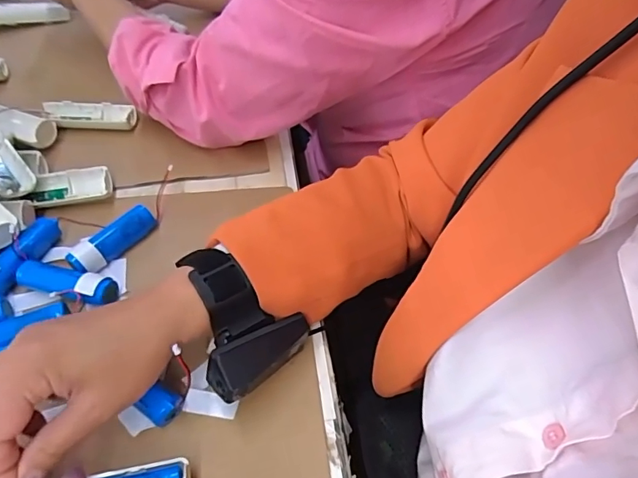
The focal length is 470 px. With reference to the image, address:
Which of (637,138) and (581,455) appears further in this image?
(581,455)

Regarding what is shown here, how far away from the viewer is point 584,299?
0.711 feet

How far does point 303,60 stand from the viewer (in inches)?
14.78

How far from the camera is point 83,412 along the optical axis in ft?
0.846

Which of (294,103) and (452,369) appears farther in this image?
(294,103)

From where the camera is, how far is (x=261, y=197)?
1.485 feet

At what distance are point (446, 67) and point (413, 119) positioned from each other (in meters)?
0.066

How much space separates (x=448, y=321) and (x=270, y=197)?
0.249 metres

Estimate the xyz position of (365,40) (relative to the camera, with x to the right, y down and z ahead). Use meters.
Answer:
(0.036, -0.153, 0.359)

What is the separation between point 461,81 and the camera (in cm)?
41.0

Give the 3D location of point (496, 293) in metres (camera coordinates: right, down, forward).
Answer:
(0.086, 0.027, 0.224)

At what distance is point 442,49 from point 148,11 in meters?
0.409

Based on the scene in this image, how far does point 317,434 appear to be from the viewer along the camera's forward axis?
30.8 centimetres

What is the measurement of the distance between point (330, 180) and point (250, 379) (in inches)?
6.52

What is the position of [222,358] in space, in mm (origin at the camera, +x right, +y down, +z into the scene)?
(-59, 73, 289)

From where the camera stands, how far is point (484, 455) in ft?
0.747

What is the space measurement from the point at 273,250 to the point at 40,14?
55.0cm

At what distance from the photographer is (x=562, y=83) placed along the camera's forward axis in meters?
0.224

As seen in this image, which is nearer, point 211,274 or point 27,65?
point 211,274

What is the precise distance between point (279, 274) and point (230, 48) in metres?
0.202

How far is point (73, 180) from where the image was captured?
0.437m

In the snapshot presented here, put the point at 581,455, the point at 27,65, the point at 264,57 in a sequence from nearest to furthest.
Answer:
1. the point at 581,455
2. the point at 264,57
3. the point at 27,65

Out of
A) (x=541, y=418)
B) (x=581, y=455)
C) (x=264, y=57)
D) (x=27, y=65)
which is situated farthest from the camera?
(x=27, y=65)
